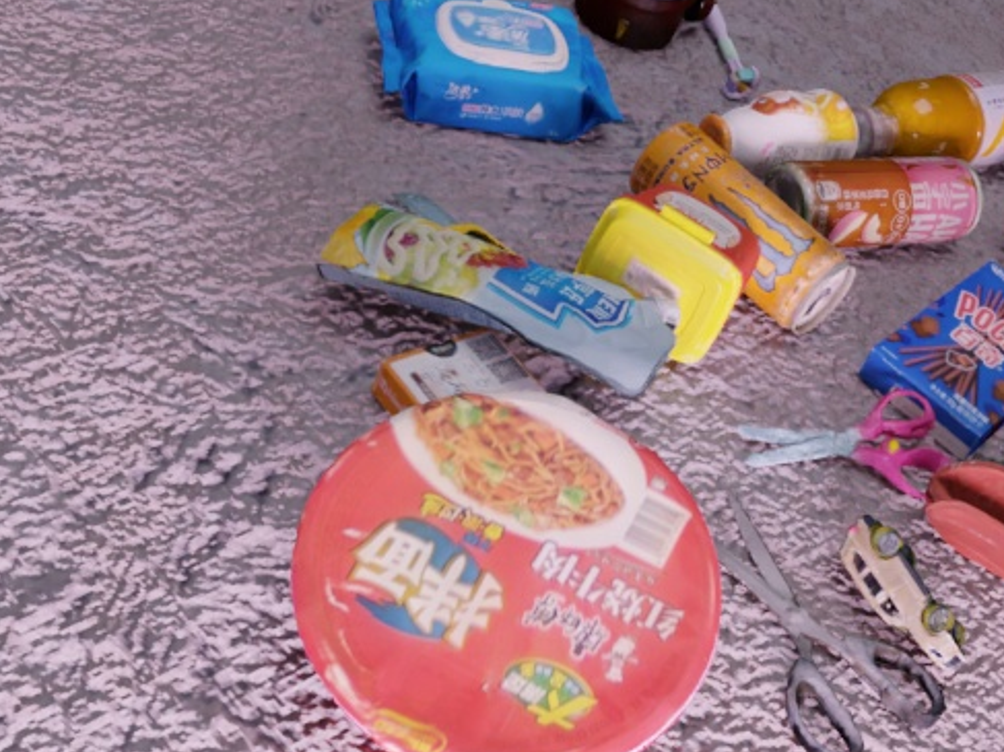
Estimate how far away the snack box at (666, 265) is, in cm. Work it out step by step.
Opposite edges: (591, 231), (734, 306)
Actual size across the line of sight ≈ 9.4 cm
Size in pixels = √((734 - 591)² + (306 - 231)²) = 161 px
Focal length ≈ 1890 px
Distance = focal length × actual size / size in pixels = 1890 × 9.4 / 161 = 110.3 cm
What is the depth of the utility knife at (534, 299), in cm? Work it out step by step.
Opposite edges: (387, 204), (666, 357)
Actual size across the line of sight ≈ 18.2 cm
Size in pixels = √((666 - 387)² + (357 - 204)²) = 318 px
Distance = focal length × actual size / size in pixels = 1890 × 18.2 / 318 = 108.2 cm
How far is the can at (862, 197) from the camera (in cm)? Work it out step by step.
Opposite edges: (776, 193), (979, 182)
Actual size across the line of sight ≈ 13.3 cm
Size in pixels = √((979 - 776)² + (193 - 182)²) = 203 px
Distance = focal length × actual size / size in pixels = 1890 × 13.3 / 203 = 123.8 cm
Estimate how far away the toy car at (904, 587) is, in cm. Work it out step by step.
Opposite edges: (850, 526), (958, 664)
Actual size across the line of sight ≈ 9.2 cm
Size in pixels = √((958 - 850)² + (664 - 526)²) = 175 px
Distance = focal length × actual size / size in pixels = 1890 × 9.2 / 175 = 99.4 cm
